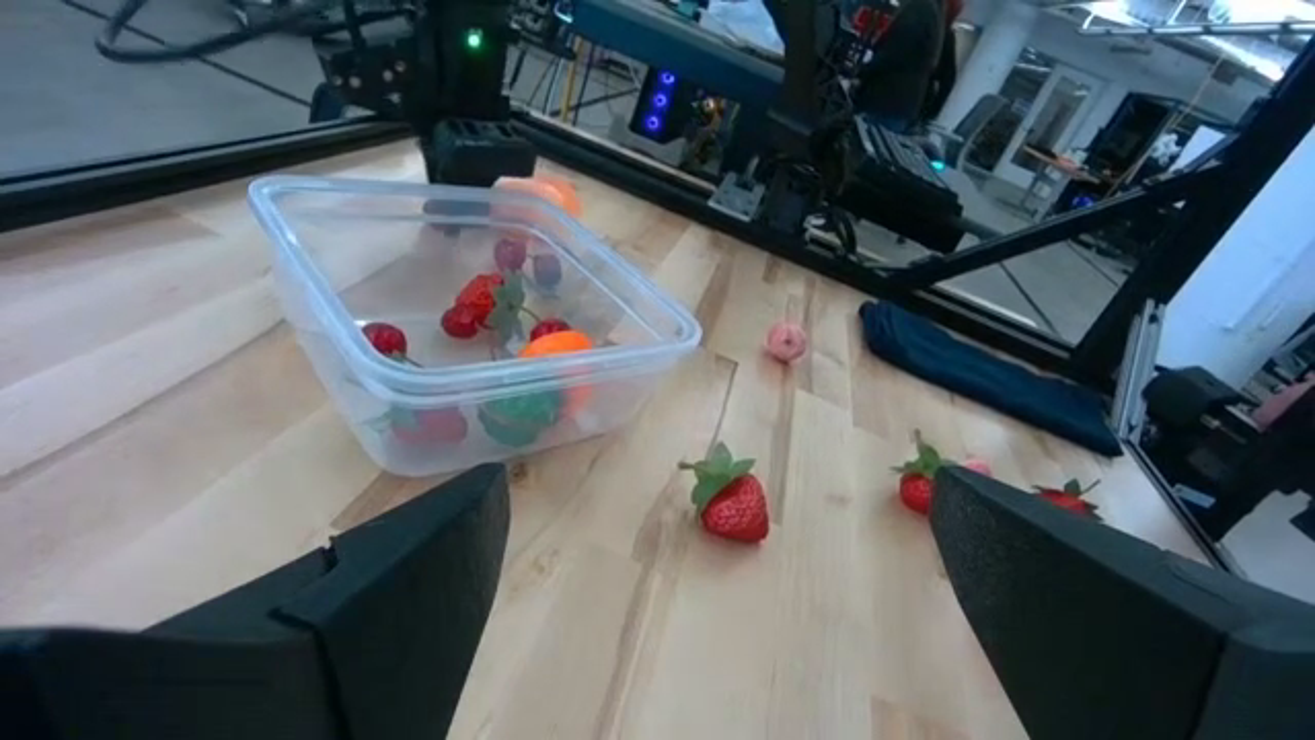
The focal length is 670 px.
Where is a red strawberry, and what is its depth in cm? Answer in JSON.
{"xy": [728, 494], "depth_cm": 34.0}
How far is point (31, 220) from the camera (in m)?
0.389
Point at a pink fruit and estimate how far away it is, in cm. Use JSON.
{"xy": [787, 340], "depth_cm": 56.1}
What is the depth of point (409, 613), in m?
0.073
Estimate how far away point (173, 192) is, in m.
0.473
